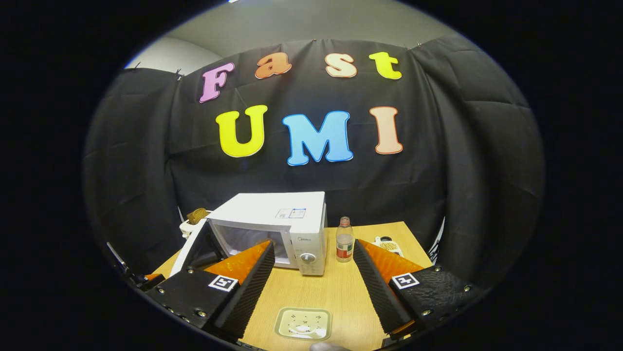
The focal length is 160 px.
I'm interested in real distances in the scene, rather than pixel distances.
[request] what is distance between the point at (372, 118) and the point at (383, 94)
A rough figure will do.
[reply] about 8 inches
[request] Could you estimate how far the point at (318, 86) is from the camera? A rough figure will do.
[reply] about 28 inches
[request] Given 40 inches, is the point at (318, 153) nearer the camera than that? Reply YES or NO.
[reply] YES
[request] distance from camera to the point at (372, 118)? A rough figure will do.
[reply] about 28 inches
[request] Give me the depth of the point at (383, 94). A rough figure will do.
[reply] about 27 inches
